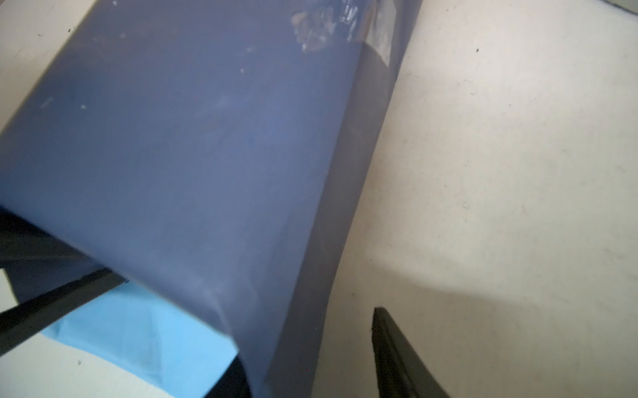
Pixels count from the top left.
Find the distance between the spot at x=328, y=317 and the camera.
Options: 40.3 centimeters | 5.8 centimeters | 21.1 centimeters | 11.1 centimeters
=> 11.1 centimeters
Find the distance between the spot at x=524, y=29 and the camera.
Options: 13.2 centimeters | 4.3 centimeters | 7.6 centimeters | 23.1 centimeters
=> 13.2 centimeters
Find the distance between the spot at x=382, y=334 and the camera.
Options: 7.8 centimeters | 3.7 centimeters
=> 7.8 centimeters
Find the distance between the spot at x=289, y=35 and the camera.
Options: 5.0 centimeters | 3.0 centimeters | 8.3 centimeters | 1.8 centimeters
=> 8.3 centimeters
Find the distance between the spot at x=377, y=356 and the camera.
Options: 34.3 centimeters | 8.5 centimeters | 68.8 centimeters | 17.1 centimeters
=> 8.5 centimeters
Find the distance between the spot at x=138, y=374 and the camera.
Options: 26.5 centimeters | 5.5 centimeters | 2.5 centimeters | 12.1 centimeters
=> 12.1 centimeters
